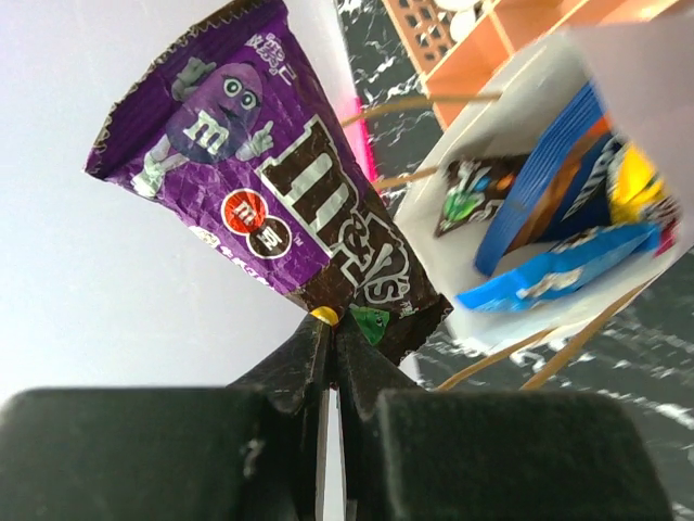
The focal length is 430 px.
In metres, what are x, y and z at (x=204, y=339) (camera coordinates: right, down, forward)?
(-0.171, 0.096, 0.540)

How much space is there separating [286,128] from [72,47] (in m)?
0.482

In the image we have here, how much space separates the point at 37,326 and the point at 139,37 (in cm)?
33.9

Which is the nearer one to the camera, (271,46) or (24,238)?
(271,46)

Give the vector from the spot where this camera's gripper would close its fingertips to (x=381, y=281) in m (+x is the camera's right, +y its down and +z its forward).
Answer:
(0.014, -0.013, -0.021)

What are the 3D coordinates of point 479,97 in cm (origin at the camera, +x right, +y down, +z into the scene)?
(6.3, -7.4, 18.8)

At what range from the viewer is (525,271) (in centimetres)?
22.6

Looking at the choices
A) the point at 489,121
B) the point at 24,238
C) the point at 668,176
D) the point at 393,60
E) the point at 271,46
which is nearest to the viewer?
the point at 271,46

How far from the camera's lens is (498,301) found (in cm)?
24.7

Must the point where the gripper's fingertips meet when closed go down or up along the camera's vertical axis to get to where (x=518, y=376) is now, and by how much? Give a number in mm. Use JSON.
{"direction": "down", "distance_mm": 114}

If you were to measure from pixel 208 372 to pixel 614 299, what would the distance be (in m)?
0.479

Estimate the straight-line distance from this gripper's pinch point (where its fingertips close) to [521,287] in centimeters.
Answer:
12.9

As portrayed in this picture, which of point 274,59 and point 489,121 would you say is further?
point 489,121

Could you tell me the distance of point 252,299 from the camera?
56.6 centimetres

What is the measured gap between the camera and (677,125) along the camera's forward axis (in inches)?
5.83

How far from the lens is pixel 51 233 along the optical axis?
17.79 inches

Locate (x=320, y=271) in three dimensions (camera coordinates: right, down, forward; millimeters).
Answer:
(-5, 2, 116)

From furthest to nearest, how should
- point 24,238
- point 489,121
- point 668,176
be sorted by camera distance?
1. point 24,238
2. point 489,121
3. point 668,176

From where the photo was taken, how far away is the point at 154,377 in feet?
1.687

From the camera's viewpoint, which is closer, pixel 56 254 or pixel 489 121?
pixel 489 121

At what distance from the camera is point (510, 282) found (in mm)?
232

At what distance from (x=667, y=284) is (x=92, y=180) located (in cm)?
56.2

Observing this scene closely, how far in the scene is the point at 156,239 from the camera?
1.653 ft

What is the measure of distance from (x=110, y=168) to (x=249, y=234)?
1.36 inches

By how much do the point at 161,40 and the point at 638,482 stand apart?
0.580 meters

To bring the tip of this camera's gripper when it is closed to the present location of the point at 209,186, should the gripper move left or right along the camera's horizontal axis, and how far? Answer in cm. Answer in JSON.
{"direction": "left", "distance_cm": 2.9}

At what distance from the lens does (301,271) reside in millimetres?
115
